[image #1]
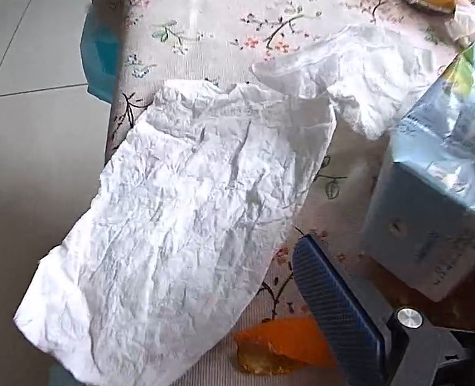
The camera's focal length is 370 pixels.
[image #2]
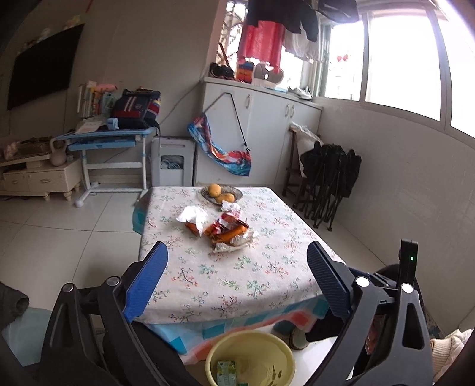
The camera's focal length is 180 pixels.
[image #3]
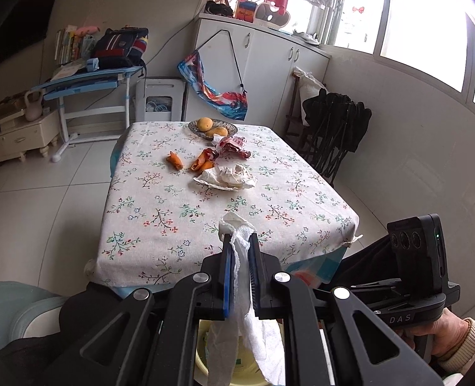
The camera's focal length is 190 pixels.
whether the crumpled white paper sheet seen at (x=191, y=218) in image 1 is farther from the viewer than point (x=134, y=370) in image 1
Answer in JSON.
{"result": true}
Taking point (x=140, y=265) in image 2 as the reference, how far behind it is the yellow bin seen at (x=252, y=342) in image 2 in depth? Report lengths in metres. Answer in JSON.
{"result_m": 0.304}
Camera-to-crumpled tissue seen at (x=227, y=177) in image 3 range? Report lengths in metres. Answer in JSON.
{"result_m": 0.350}
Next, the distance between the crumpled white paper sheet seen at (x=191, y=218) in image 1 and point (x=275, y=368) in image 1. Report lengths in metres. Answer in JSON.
{"result_m": 0.076}
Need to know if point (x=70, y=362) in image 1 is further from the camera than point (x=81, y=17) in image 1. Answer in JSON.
{"result": false}
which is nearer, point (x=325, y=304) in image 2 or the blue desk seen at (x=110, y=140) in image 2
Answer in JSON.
{"result": "point (x=325, y=304) in image 2"}
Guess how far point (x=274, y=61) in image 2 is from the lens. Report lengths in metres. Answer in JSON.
{"result_m": 1.243}
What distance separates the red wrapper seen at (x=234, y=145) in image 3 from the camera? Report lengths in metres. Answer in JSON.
{"result_m": 0.434}
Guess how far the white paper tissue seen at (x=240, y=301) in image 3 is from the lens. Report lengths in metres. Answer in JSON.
{"result_m": 0.090}
